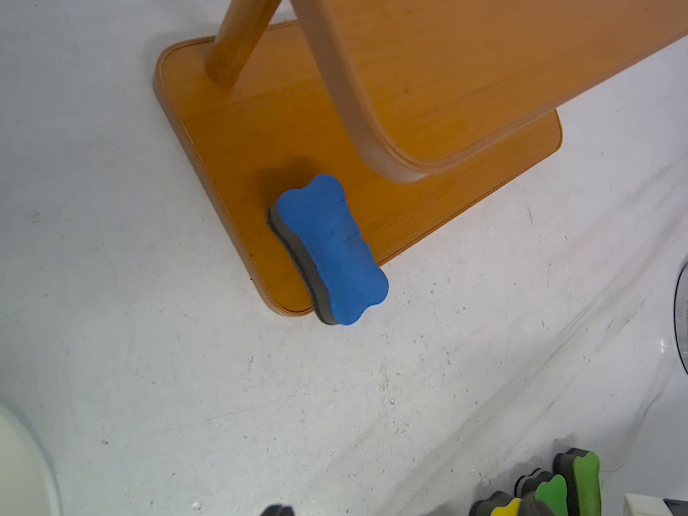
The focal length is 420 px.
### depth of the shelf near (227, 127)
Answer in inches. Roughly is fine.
I'd say 9 inches.

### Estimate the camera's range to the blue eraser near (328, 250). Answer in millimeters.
Somewhere near 217 millimeters.

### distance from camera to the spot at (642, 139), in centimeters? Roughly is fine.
About 46 centimeters from the camera.

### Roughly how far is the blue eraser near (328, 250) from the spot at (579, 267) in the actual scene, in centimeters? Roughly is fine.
Just about 27 centimeters.

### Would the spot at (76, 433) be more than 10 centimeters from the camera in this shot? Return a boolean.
true

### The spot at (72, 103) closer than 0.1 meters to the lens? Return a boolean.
false

